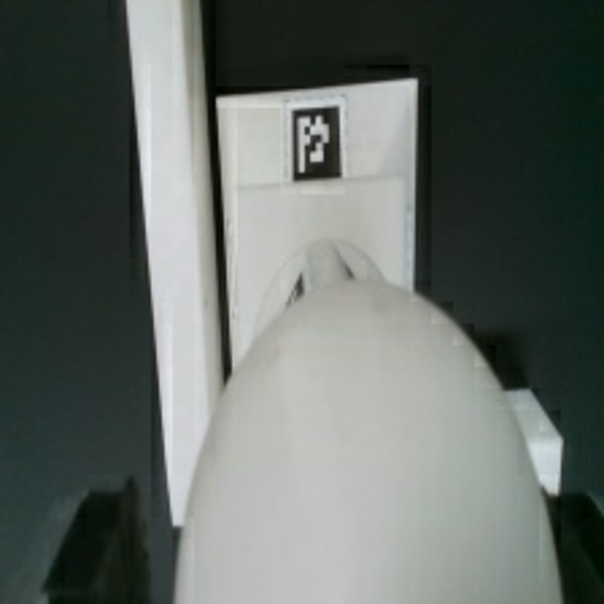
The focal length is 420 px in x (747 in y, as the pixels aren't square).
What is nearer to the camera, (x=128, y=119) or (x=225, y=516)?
(x=225, y=516)

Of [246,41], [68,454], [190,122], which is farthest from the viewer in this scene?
[68,454]

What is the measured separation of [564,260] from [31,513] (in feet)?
0.91

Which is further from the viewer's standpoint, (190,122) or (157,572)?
(157,572)

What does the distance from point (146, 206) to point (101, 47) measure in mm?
52

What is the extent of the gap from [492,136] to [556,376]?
0.249 feet

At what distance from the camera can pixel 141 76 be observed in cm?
16.3

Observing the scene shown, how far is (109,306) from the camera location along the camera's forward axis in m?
0.21

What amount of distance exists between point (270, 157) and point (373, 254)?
6.4 centimetres

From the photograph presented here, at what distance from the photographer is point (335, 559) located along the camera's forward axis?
0.06 meters

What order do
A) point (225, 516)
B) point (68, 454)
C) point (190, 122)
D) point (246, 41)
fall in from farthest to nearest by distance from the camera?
point (68, 454), point (246, 41), point (190, 122), point (225, 516)

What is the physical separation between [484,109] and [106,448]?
0.20 m

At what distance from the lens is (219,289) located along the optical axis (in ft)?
0.66

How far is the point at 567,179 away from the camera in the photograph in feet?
0.64

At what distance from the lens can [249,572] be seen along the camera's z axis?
6.4 cm

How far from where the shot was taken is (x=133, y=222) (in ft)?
0.66

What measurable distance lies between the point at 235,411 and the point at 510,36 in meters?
0.17

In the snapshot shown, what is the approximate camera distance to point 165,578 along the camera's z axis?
0.23 metres

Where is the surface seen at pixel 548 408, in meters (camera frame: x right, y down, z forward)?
(0.120, 0.031, 0.213)

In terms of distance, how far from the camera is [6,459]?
0.723 ft

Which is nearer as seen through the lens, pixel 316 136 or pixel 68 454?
pixel 316 136

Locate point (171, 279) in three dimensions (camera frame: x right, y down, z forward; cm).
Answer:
(-5.6, -0.4, 17.6)

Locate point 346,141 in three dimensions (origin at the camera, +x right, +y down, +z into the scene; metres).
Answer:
(0.017, -0.037, 0.178)
